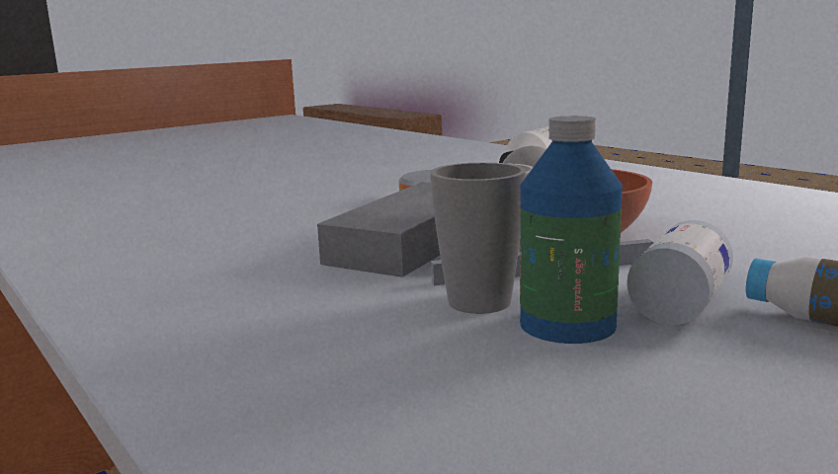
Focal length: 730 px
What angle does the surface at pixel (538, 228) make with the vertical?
about 0 deg

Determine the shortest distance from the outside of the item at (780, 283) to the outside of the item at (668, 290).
about 1.6 centimetres

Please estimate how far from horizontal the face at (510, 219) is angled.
about 84 deg

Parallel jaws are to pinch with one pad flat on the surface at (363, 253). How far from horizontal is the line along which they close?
about 0 deg

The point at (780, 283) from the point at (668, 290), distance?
about 7.7 centimetres

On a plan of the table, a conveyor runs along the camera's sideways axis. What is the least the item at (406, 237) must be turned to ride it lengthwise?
about 61 deg

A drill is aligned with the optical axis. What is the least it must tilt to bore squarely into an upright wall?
about 16 deg

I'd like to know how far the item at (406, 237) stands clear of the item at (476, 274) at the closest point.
about 5.9 centimetres

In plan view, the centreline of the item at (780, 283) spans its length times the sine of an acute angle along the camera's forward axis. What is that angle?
about 40 deg

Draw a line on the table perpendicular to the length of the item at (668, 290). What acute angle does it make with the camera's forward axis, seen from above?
about 58 deg

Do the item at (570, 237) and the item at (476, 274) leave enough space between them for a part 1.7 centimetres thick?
no

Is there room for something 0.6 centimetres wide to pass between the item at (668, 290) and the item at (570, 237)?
yes

